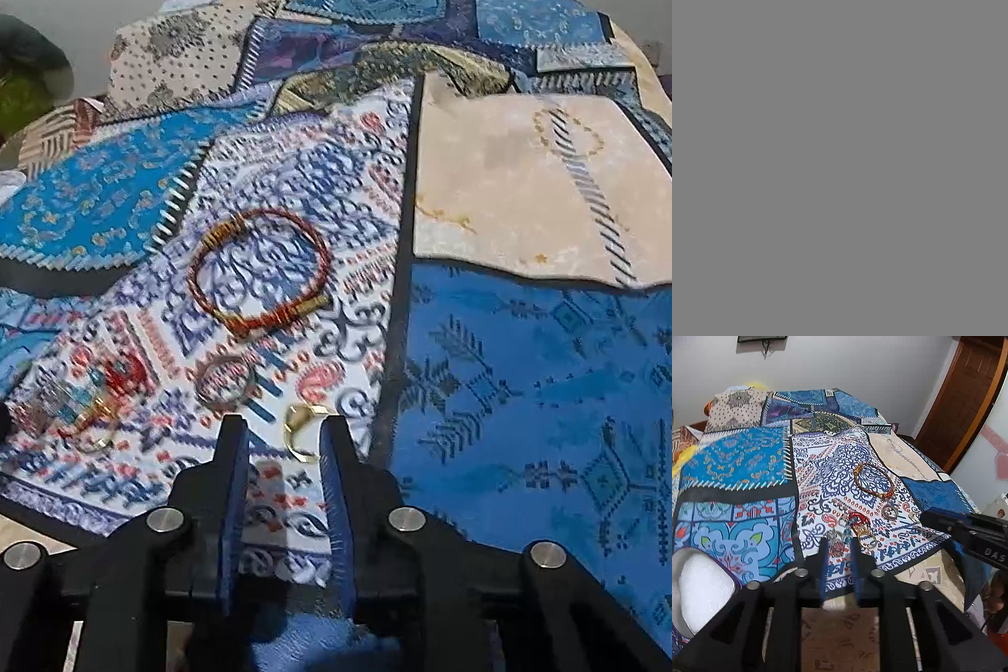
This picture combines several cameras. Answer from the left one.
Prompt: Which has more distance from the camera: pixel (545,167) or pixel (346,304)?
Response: Pixel (545,167)

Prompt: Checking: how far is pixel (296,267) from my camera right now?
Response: About 0.188 m

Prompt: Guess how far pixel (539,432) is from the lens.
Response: About 0.129 m

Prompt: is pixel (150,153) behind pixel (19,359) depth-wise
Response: Yep

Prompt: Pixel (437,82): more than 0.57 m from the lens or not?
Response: Nope

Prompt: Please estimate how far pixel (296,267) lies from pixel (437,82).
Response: About 0.208 m

